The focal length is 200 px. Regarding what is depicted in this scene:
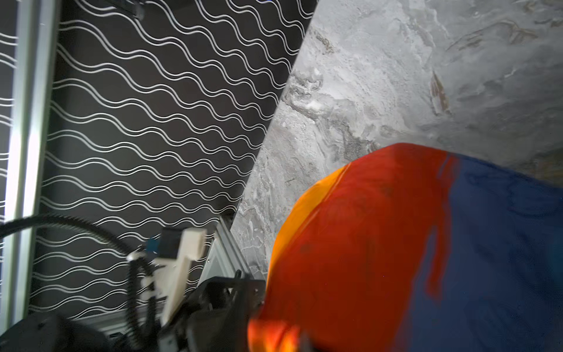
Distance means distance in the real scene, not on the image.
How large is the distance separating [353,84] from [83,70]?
0.43 m

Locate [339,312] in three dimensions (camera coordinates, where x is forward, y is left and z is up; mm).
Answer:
(106, -37, -71)

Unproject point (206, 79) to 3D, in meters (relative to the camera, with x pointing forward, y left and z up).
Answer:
(0.420, 0.138, 0.183)

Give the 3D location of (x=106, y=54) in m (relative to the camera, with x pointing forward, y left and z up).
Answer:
(0.326, 0.272, 0.181)

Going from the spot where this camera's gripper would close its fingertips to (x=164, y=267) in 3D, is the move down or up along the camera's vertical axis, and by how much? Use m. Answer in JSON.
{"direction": "down", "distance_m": 0.047}

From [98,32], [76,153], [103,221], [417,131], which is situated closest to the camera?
[417,131]

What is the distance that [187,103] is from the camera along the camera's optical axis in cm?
42.0

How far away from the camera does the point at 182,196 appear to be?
0.50 metres

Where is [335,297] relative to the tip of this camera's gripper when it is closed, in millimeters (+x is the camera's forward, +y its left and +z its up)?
(15, -37, -15)

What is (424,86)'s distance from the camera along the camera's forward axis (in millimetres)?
238

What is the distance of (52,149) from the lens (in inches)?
13.23

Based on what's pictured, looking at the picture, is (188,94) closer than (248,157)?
Yes

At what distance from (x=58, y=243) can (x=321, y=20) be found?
26.63 inches

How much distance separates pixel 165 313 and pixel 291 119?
355mm

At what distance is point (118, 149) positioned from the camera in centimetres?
38.7

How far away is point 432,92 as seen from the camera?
0.23 metres

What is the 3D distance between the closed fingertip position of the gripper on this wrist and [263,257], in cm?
34.6

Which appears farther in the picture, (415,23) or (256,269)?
(256,269)

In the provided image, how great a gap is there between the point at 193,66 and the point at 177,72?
3.3cm

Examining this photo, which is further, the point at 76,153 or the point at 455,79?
the point at 76,153

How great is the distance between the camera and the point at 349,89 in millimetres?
319

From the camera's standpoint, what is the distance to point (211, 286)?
265 mm

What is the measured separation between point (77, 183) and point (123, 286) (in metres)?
0.29

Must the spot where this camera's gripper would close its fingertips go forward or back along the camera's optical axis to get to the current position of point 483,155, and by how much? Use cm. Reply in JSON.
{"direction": "forward", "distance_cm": 9.8}

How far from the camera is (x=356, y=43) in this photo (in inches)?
12.72

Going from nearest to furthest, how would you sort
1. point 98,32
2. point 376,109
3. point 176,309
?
point 176,309, point 376,109, point 98,32

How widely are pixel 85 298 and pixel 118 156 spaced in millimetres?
353
